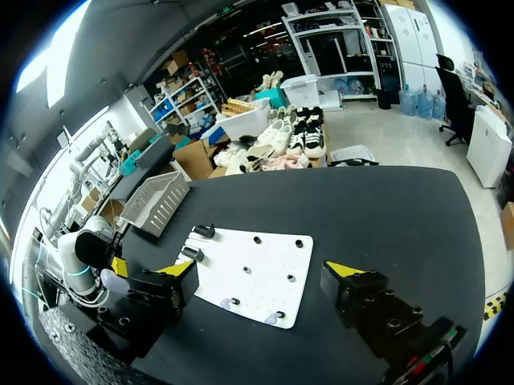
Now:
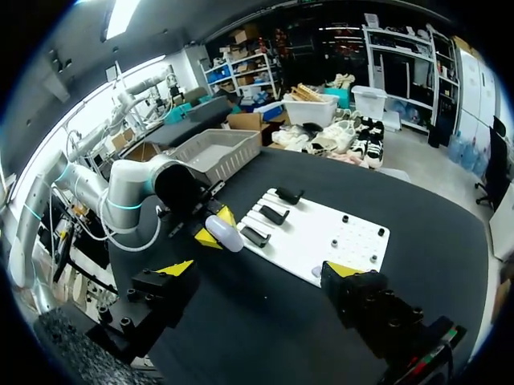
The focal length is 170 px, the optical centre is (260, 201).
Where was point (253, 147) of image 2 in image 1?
[180, 187]
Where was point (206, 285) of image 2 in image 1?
hidden
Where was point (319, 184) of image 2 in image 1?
[236, 206]
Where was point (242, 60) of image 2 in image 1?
[180, 90]
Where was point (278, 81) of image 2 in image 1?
[218, 100]
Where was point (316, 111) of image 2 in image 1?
[249, 120]
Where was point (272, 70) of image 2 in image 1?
[209, 90]
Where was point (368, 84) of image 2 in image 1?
[303, 73]
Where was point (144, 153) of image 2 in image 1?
[114, 209]
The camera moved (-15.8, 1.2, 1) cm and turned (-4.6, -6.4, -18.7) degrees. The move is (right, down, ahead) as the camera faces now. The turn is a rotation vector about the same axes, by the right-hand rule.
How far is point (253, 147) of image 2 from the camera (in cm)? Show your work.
In image 1: (180, 187)
Lens distortion: too large to triangulate
Estimated depth ≈ 55.2 cm
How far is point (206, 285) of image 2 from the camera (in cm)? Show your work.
In image 1: hidden, so can't triangulate
Estimated depth ≈ 29.0 cm
